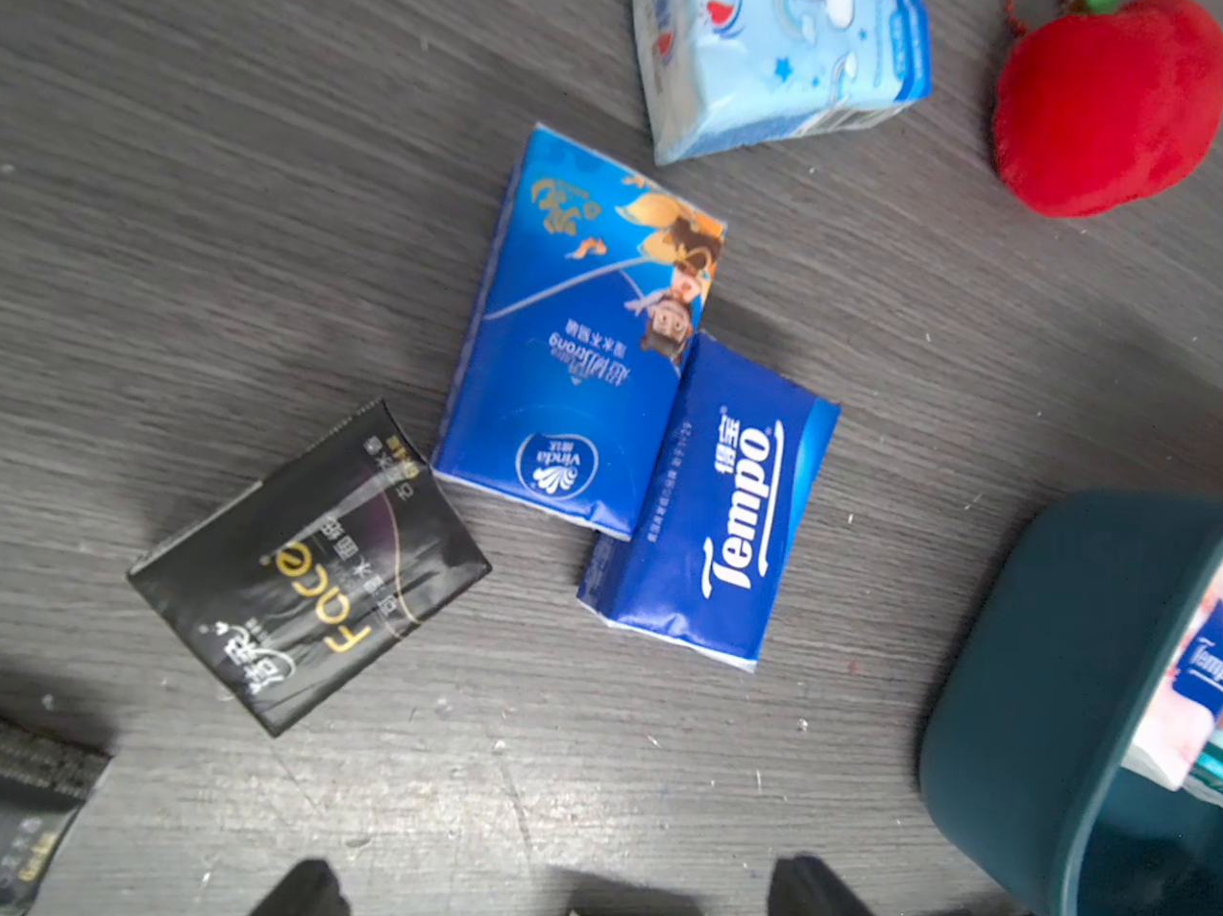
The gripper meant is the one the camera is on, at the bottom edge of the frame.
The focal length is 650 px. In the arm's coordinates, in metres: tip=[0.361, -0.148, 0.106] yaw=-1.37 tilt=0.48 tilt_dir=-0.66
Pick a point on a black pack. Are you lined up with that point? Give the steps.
Black pack: pixel (304, 568)
Going straight down, the gripper lands at: (423, 679)
Error right in the picture ~ -0.029 m
Error up in the picture ~ 0.036 m
Picture right, in the arm's axes = (cos(yaw), sin(yaw)) = (cos(-1.37), sin(-1.37)) = (0.199, -0.980)
Picture up, in the arm's axes = (-sin(yaw), cos(yaw)) = (0.980, 0.199)
Move = error right * picture right + error up * picture up = -0.029 * (0.199, -0.980) + 0.036 * (0.980, 0.199) = (0.030, 0.036) m
New position = tip + move = (0.361, -0.148) + (0.030, 0.036) = (0.391, -0.112) m
Distance to move = sqrt(0.030**2 + 0.036**2) = 0.047 m
Lined up (within 0.02 m)? 0.047 >= 0.02, so no
